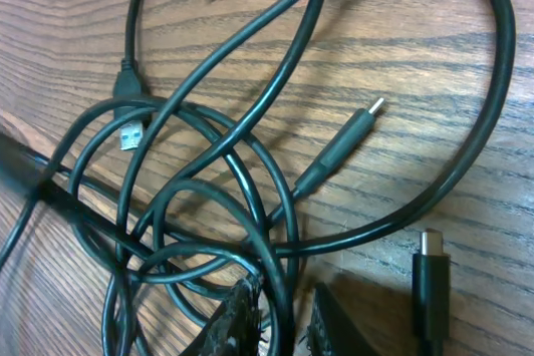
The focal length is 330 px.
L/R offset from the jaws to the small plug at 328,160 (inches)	0.5 to the right
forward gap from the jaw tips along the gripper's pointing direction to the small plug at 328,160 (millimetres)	31
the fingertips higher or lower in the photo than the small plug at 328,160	lower
